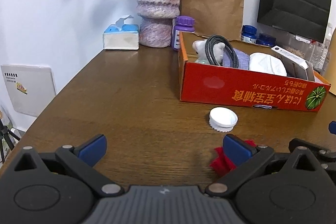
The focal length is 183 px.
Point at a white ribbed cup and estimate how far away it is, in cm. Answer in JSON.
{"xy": [223, 120], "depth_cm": 23.8}
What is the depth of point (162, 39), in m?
0.528
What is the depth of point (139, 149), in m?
0.203
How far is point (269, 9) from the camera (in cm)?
47.1
